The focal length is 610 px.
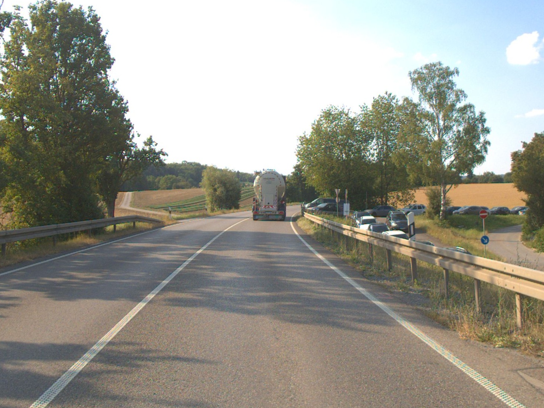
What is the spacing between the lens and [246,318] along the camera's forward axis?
25.6 ft

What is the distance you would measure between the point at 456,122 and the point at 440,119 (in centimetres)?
470

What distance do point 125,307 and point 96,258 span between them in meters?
7.51

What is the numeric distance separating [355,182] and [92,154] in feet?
172

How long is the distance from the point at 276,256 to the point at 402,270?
4.16 metres

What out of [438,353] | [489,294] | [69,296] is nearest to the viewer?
[438,353]

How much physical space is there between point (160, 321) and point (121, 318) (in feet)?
1.85

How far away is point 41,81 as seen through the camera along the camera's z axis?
80.6 ft

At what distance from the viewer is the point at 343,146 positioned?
7994cm

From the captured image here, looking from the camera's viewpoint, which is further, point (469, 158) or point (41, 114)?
point (469, 158)

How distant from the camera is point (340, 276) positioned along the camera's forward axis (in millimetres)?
12292

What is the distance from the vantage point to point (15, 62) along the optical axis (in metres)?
25.5

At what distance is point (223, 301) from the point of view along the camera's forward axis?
9.21 meters

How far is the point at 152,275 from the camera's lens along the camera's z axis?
12.3 meters

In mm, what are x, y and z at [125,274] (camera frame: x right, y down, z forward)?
(-3038, 1387, 12429)

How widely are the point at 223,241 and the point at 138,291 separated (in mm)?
12322

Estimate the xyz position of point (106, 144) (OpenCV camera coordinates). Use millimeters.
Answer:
(-8484, -2902, 30778)

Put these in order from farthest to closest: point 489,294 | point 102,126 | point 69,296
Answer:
1. point 102,126
2. point 489,294
3. point 69,296

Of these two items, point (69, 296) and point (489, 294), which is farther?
point (489, 294)

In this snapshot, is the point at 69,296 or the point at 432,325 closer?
the point at 432,325

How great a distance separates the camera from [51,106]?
24759mm

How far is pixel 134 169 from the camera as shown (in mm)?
60637

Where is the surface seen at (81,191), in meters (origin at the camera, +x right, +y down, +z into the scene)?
(-9.34, -0.60, 29.39)
